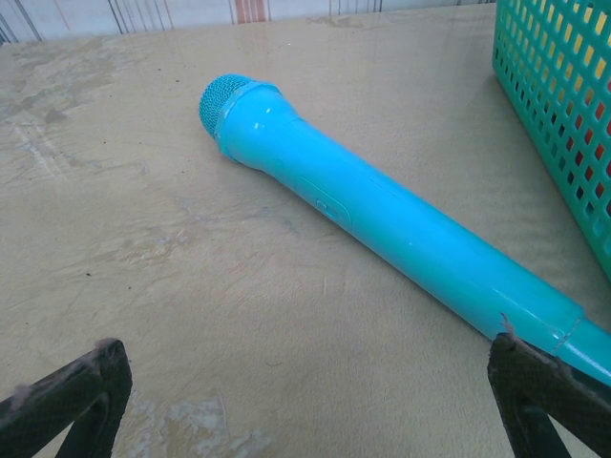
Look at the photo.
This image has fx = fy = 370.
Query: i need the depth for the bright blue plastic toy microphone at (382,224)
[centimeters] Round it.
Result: About 17 cm.
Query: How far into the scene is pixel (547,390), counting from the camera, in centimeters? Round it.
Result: About 7 cm.
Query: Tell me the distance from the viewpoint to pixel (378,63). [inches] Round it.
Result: About 12 in.
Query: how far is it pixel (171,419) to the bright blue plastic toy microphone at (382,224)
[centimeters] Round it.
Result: About 12 cm.
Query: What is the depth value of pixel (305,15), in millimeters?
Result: About 399 mm.
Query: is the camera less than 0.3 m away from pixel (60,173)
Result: Yes.
